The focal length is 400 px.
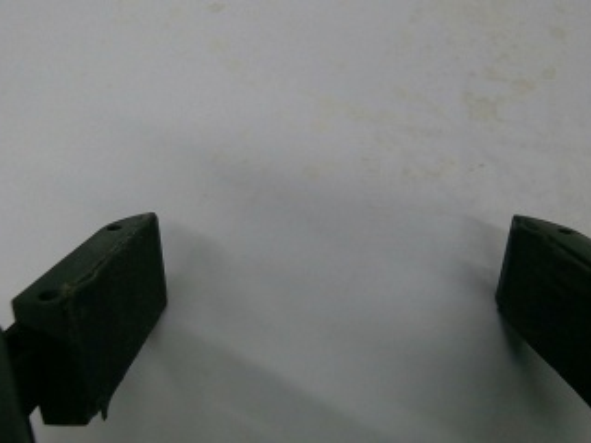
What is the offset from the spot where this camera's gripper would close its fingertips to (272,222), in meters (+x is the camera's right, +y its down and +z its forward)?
(-0.016, -0.006, 0.001)

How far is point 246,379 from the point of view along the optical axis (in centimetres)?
9.7

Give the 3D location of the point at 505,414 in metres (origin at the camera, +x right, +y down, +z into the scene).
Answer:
(0.049, 0.045, 0.093)

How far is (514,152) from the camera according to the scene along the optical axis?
4.79 inches

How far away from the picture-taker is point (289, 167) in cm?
12.1

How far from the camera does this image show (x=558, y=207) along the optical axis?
0.11 metres

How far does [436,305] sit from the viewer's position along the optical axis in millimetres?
104

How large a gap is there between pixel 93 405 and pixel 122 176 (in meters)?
0.07

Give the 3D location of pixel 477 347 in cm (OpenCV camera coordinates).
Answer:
(4.5, 3.2, 9.9)

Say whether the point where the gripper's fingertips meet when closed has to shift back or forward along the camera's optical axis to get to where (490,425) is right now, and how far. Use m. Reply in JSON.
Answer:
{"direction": "back", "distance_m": 0.020}

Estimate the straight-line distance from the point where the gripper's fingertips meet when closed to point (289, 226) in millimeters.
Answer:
12

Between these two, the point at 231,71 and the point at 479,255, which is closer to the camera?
the point at 479,255

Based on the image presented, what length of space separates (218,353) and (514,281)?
7.0 cm

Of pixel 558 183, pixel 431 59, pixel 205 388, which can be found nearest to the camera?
pixel 205 388

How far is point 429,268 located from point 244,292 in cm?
5.0

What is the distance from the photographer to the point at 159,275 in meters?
0.09

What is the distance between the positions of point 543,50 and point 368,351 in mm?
121

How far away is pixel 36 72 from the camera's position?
137mm

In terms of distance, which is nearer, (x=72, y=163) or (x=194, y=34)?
(x=72, y=163)

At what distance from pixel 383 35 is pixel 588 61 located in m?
0.07

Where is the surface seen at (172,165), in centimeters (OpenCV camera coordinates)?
(-3.7, -1.7, 12.1)

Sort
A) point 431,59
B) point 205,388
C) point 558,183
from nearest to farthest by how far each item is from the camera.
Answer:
point 205,388, point 558,183, point 431,59

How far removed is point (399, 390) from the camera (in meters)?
0.10

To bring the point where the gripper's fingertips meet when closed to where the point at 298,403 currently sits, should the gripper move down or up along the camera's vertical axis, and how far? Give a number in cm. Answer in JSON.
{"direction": "down", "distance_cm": 3.6}

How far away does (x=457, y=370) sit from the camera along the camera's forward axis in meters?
0.10

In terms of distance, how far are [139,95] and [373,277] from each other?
9.6 cm
